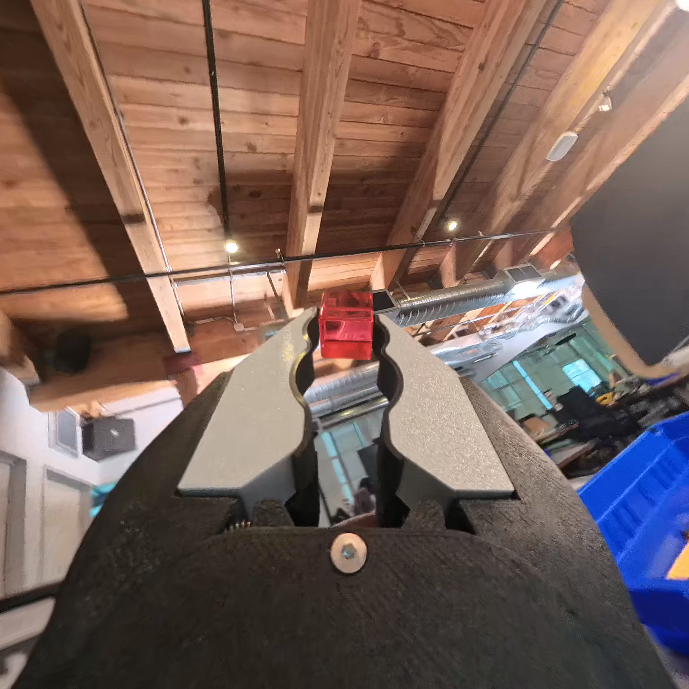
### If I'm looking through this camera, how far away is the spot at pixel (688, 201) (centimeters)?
49.0

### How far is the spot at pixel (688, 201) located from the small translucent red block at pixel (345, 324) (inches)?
27.7

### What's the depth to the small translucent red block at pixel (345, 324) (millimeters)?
135

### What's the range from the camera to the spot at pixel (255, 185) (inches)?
98.3

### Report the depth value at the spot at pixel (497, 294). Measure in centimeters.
431.2

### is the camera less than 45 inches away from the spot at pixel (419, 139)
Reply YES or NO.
NO

